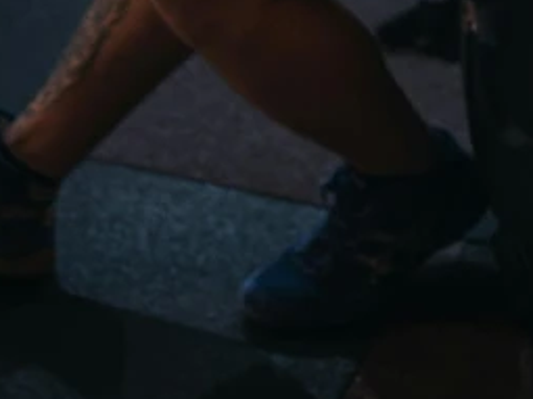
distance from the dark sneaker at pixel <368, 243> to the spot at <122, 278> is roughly 24 centimetres
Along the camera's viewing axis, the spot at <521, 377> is 192 centimetres out.
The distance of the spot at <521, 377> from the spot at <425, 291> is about 13 centimetres.
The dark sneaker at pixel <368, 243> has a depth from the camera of 197 centimetres.
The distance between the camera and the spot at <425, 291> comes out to 202 centimetres.
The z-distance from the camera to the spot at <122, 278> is 206 centimetres.
